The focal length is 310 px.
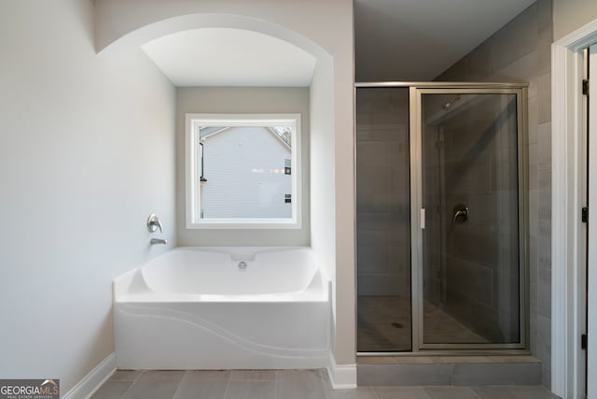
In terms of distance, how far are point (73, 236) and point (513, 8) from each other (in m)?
3.04

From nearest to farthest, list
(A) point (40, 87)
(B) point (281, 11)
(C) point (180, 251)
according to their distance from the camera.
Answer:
1. (A) point (40, 87)
2. (B) point (281, 11)
3. (C) point (180, 251)

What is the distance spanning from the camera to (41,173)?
5.02 ft

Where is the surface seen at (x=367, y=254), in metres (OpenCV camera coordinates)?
(0.47, 0.37, 2.12)

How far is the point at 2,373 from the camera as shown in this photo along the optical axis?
1.32 meters

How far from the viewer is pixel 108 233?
2113 millimetres

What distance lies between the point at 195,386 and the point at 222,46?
244 centimetres

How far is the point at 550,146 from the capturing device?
1917mm

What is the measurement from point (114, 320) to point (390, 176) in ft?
6.92

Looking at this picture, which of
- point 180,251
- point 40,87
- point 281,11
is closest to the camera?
point 40,87

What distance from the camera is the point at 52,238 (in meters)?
1.60

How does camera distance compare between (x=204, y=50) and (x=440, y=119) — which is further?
(x=204, y=50)

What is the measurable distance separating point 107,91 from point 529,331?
3.21 meters

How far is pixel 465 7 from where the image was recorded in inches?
79.6

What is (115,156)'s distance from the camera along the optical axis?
7.21 ft

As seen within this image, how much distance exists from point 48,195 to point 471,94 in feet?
8.49

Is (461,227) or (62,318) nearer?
(62,318)

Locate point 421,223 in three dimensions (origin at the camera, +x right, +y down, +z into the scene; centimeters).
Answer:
(82, 16, 211)

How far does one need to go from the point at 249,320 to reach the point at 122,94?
6.06 feet

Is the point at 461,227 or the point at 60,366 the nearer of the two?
the point at 60,366

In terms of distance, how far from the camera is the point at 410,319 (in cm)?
212

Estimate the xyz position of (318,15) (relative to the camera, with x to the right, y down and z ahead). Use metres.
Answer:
(0.13, -1.15, 1.97)

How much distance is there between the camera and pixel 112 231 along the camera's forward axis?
2160 mm
